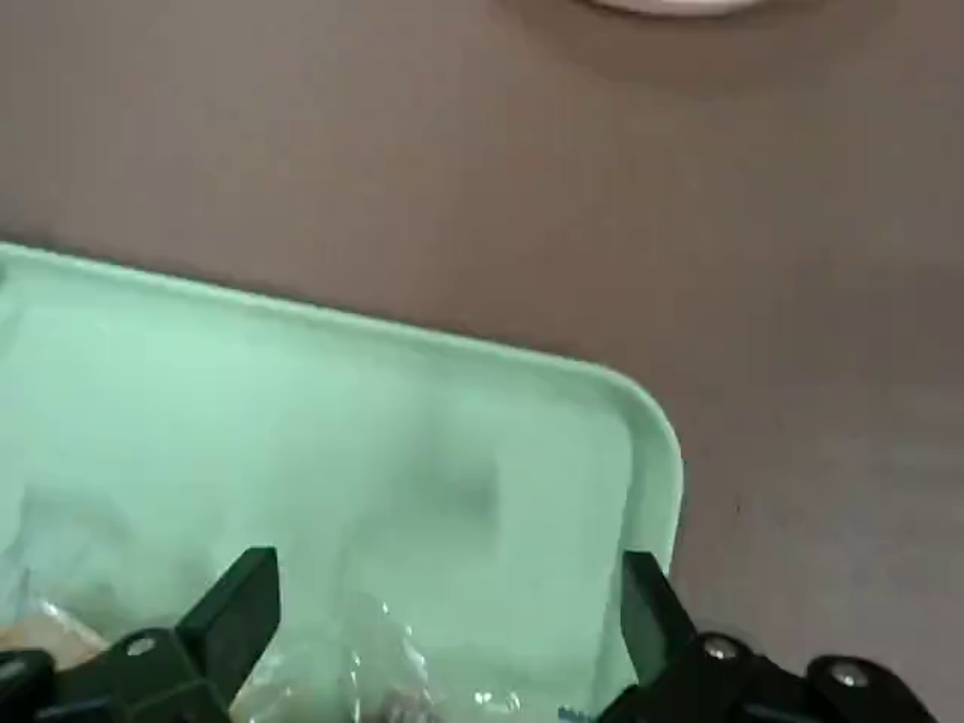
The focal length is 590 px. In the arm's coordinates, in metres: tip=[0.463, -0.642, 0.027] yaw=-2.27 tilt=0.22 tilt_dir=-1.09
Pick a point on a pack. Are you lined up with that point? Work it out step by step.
Pack: pixel (396, 696)
Going straight down, the gripper lands at: (452, 539)
Offset right in the picture ≈ -0.017 m
Offset up in the picture ≈ -0.047 m
Picture right, in the arm's axes = (cos(yaw), sin(yaw)) = (cos(-2.27), sin(-2.27)) = (-0.644, -0.765)
Picture up, in the arm's axes = (-sin(yaw), cos(yaw)) = (0.765, -0.644)
Move = offset right × picture right + offset up × picture up = -0.017 × (-0.644, -0.765) + (-0.047) × (0.765, -0.644) = (-0.025, 0.043) m
New position = tip + move = (0.463, -0.642) + (-0.025, 0.043) = (0.438, -0.599) m
Length of the move = √((-0.025)² + 0.043²) = 0.050 m
Lined up (within 0.02 m)? 0.050 ≥ 0.02, so no
